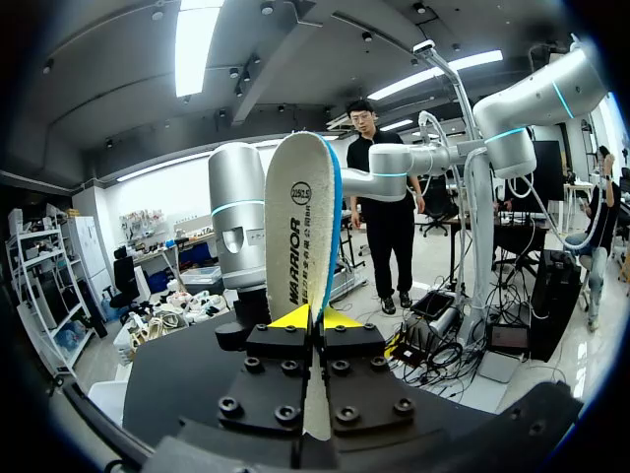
From where this photo was taken, how far away is the point at (451, 289) in m? About 1.14 m.
How far do you reckon the point at (445, 196) is from the point at (451, 289) in m? About 2.48 m.
how far away is the point at (165, 87) from the camera in this shot
Give it in m. About 2.05 m.
